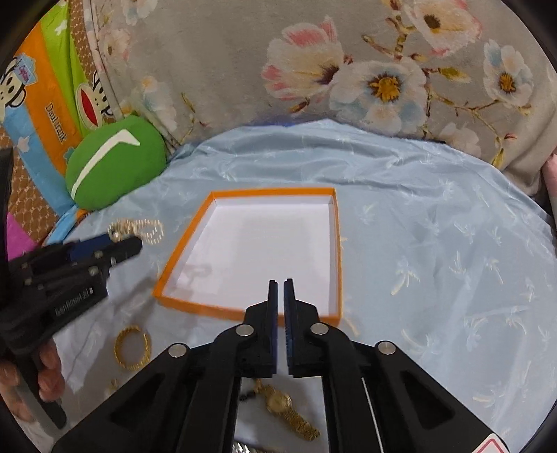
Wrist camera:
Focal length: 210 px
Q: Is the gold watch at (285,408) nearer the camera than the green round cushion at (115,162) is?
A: yes
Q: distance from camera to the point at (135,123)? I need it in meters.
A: Roughly 0.498 meters from the viewpoint.
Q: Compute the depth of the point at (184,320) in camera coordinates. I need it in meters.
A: The point at (184,320) sits about 0.217 meters away.
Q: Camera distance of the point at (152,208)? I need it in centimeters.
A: Roughly 40.7 centimeters from the viewpoint.
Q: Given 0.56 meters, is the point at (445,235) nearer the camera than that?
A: yes
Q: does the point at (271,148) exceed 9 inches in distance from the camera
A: yes
